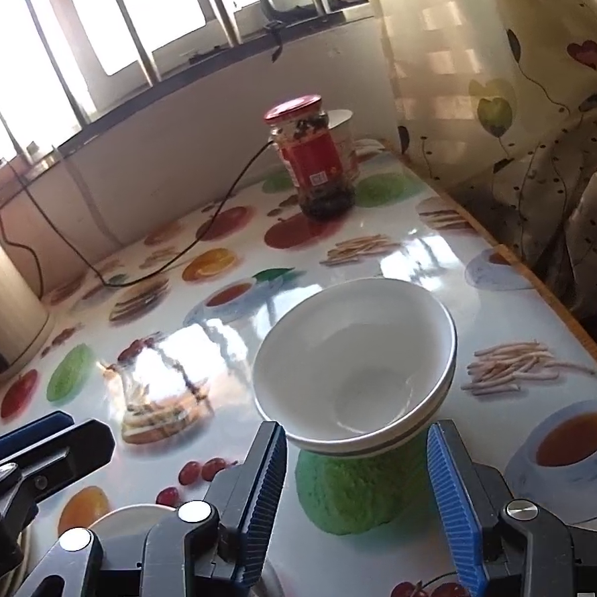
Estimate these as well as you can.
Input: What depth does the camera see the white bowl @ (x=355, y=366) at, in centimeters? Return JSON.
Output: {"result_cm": 24.6}
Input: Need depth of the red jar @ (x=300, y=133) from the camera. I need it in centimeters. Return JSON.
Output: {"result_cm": 38.7}
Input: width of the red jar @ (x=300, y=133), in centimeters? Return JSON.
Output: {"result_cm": 5.8}
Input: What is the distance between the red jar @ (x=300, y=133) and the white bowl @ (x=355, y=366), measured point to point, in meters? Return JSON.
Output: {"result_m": 0.267}
